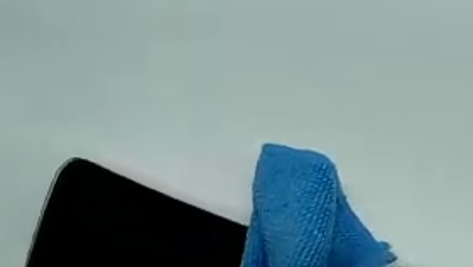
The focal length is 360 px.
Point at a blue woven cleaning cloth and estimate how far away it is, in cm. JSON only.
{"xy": [311, 252], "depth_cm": 10.2}
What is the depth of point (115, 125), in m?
0.173
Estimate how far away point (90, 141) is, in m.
0.172
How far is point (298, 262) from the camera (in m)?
0.101
